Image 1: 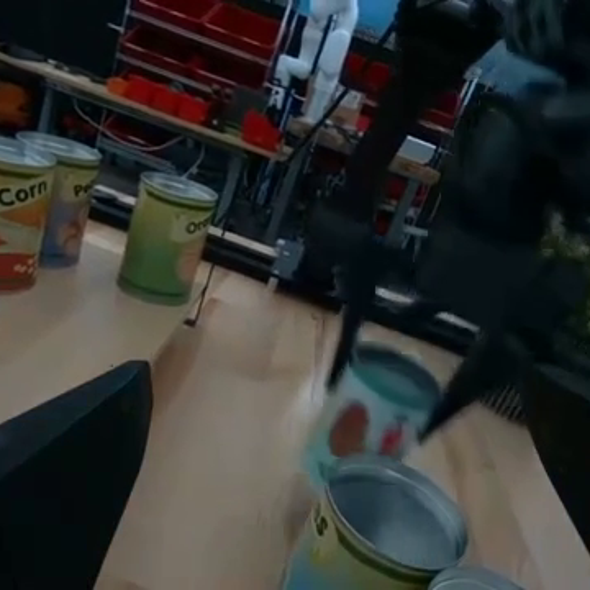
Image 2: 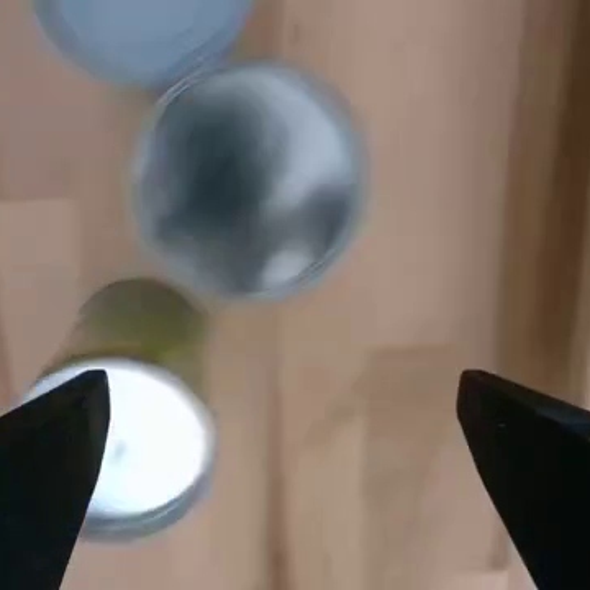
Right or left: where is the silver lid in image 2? left
